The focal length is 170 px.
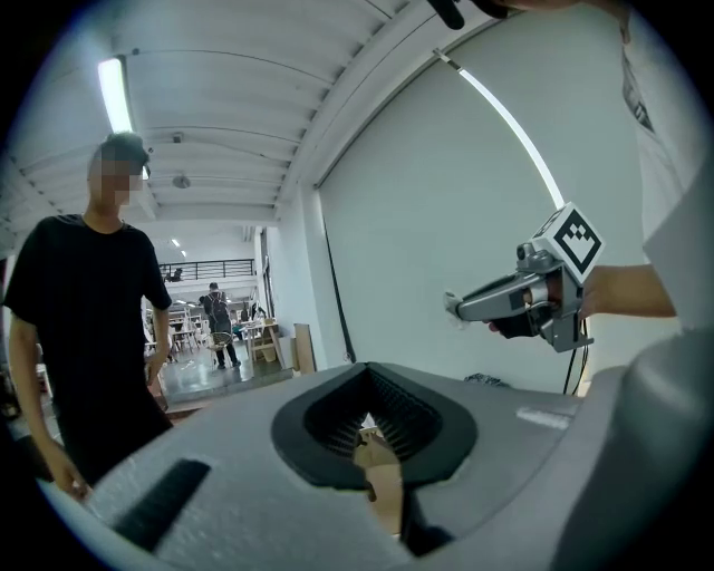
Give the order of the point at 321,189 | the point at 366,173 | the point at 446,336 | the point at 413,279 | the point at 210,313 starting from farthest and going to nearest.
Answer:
the point at 210,313
the point at 321,189
the point at 366,173
the point at 413,279
the point at 446,336

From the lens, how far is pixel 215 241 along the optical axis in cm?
552.0

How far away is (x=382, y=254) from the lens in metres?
1.209

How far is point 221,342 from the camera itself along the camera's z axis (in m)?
2.383

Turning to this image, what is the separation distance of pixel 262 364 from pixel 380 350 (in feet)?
8.201

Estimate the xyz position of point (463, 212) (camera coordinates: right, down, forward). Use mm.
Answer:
(508, -353, 730)

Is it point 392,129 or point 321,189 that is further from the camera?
point 321,189

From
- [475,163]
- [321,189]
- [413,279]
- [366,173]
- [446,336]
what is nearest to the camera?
[475,163]

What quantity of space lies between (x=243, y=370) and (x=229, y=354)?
0.660 metres

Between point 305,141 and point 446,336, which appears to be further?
point 305,141

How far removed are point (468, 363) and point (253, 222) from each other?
10.288 feet

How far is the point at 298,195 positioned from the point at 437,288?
1832 mm

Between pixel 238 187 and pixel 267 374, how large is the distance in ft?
8.941

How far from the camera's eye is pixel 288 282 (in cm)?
233.1

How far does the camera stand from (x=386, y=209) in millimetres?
1123

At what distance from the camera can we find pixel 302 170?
169.0 centimetres

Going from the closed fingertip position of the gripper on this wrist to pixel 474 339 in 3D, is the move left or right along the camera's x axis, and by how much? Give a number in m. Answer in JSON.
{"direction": "right", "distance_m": 0.567}

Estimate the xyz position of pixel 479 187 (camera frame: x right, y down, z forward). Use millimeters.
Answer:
(559, -455, 643)

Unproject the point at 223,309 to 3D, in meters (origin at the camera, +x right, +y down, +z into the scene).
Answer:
(-2.581, 0.494, 2.628)

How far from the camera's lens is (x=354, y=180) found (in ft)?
4.444

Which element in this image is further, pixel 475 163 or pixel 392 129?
pixel 392 129

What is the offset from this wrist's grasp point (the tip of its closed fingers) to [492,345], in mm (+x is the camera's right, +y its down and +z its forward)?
(624, 247, 557)

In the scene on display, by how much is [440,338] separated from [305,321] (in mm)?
1504

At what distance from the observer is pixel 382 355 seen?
132.4 centimetres

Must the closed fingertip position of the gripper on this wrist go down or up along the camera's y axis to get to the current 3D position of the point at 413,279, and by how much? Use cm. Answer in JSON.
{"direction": "up", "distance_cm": 7.7}

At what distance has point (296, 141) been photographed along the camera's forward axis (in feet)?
4.670

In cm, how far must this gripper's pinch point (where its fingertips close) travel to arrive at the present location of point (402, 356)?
118.3
